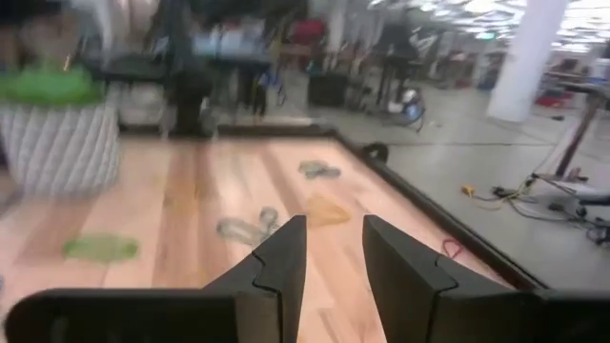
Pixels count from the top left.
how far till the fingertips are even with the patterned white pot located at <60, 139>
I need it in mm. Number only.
289
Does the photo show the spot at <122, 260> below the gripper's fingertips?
yes
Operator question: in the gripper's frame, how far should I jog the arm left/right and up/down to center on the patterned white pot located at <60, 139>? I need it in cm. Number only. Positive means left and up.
32.8, -4.2
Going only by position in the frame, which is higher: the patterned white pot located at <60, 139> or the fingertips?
the patterned white pot located at <60, 139>
